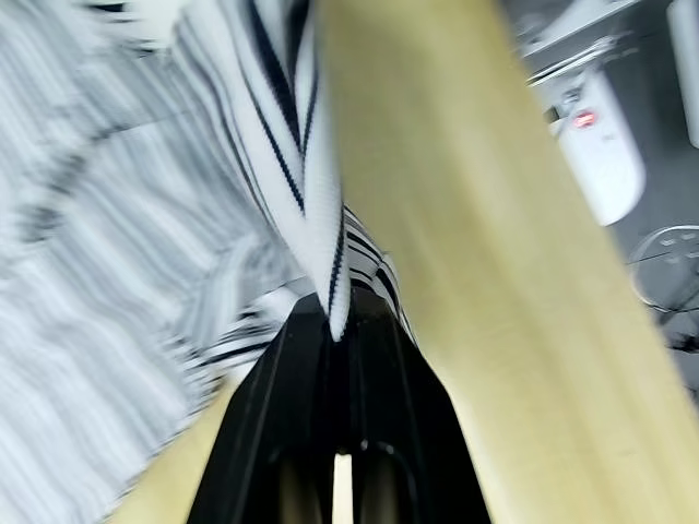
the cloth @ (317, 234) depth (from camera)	71 mm
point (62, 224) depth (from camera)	186 mm
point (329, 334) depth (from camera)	67 mm
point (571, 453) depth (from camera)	165 mm
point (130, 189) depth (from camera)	181 mm
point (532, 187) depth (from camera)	163 mm
